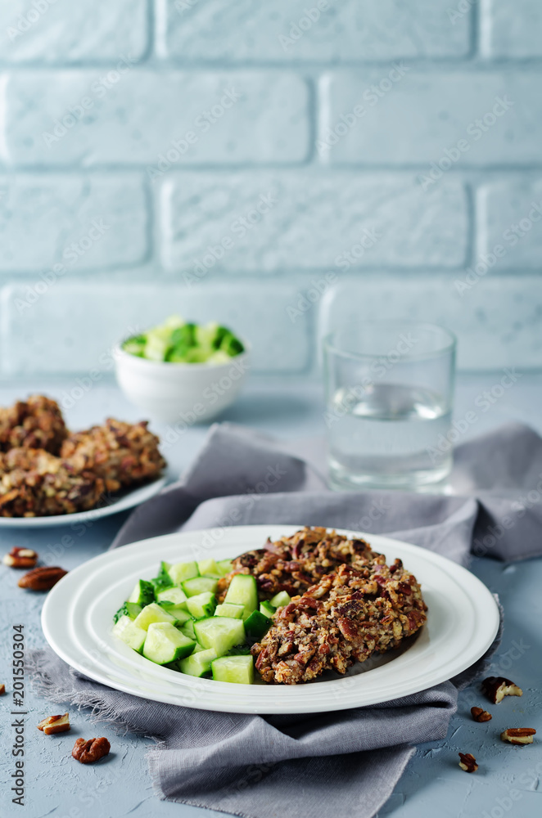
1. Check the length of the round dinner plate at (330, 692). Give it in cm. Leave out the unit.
23.8
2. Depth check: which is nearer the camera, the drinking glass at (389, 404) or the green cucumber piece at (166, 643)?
green cucumber piece
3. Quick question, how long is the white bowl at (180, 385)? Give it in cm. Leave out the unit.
9.8
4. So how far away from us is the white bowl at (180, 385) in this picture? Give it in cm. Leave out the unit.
110.3
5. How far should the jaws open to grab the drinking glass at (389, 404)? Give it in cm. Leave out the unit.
8.5
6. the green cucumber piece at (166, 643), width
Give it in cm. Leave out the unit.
2.5
